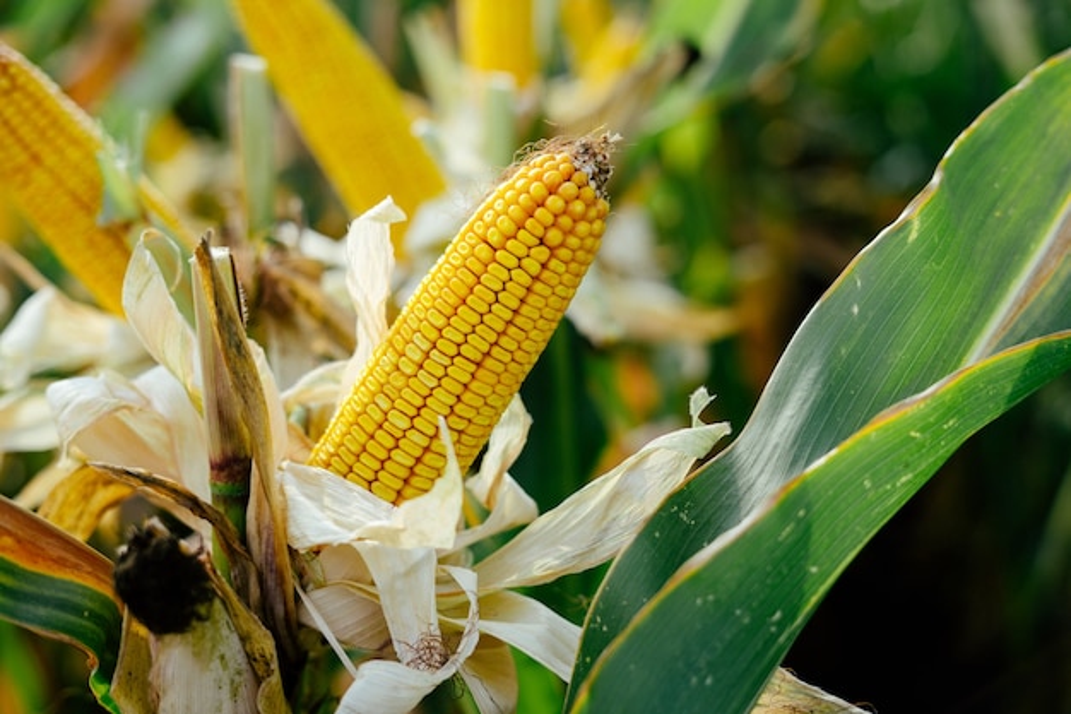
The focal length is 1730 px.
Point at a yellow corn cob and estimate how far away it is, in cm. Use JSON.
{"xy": [474, 324], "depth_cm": 58.8}
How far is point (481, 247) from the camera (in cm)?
58.4
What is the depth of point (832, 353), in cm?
57.5
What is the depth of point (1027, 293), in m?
0.59
